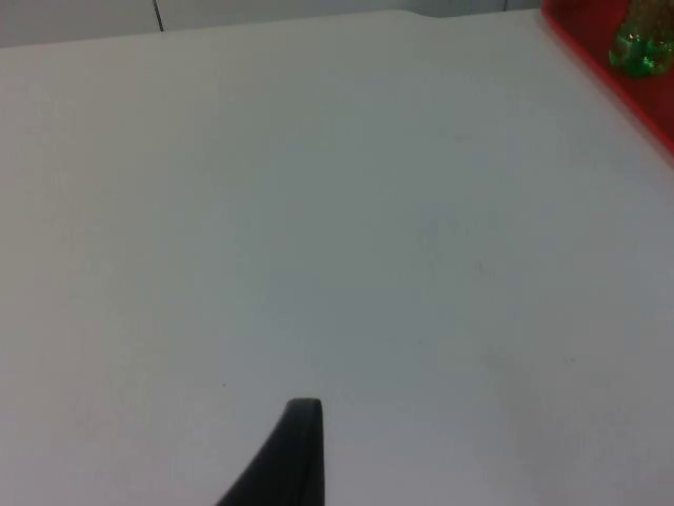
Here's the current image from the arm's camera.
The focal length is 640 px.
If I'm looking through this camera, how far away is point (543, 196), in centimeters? about 55.2cm
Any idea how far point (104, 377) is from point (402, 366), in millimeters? about 205mm
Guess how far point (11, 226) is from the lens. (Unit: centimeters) about 54.2cm
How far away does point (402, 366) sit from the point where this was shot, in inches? about 17.6in
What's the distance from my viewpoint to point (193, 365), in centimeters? about 45.2cm
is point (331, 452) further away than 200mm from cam yes
